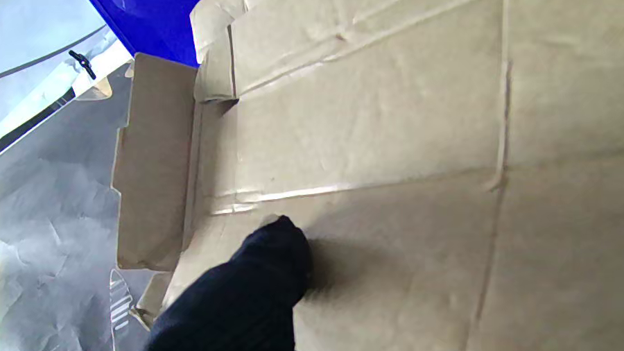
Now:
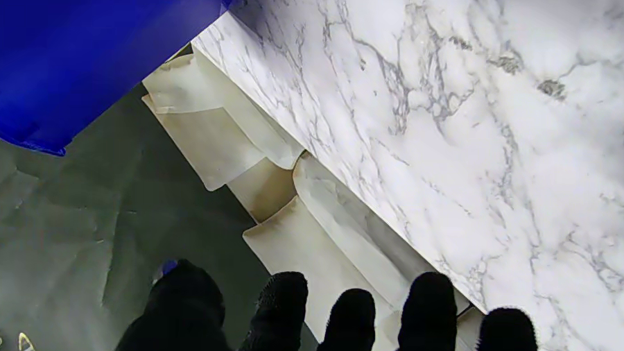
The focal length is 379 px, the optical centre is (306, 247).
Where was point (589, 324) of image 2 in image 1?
out of view
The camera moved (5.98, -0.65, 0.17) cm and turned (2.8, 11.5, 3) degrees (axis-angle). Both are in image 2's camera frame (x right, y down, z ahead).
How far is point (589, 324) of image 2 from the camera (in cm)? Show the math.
Same point in image 1: out of view, so can't triangulate
Depth by eye ≈ 27.1 cm
